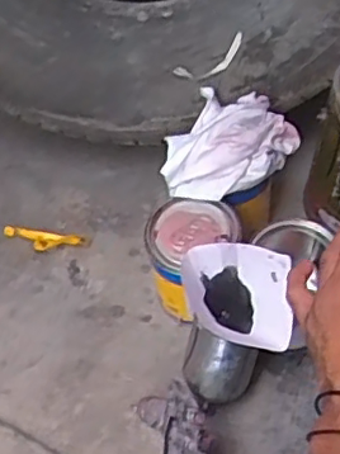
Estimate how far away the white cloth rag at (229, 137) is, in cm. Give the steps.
Endpoints: (164, 140), (300, 140)
True span ~ 15.2 cm
Apparent span = 300 - 164 = 136 px
Focal length ~ 710 px
Distance from the camera = focal length * true span / apparent span = 710 * 15.2 / 136 = 79.4 cm
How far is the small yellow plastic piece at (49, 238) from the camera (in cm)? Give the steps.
Endpoints: (3, 230), (86, 242)
True span ~ 11.2 cm
Apparent span = sqrt((86 - 3)**2 + (242 - 230)**2) = 84 px
Distance from the camera = focal length * true span / apparent span = 710 * 11.2 / 84 = 94.7 cm
